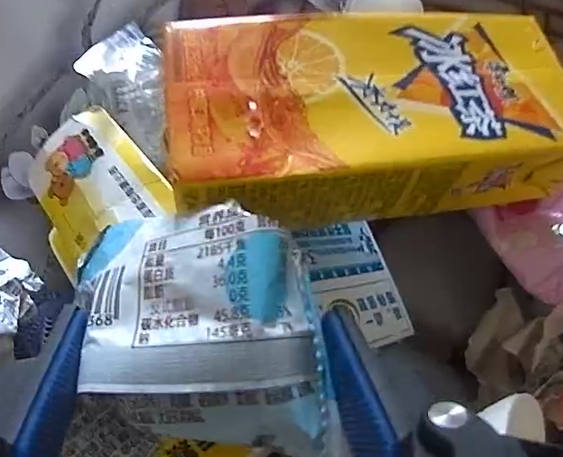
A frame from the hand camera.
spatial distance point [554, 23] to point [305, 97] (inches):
7.8
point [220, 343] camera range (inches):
4.2
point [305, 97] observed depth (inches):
5.2
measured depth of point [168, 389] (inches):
4.1
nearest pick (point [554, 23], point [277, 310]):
point [277, 310]
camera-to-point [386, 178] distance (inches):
5.1
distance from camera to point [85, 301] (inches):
4.8
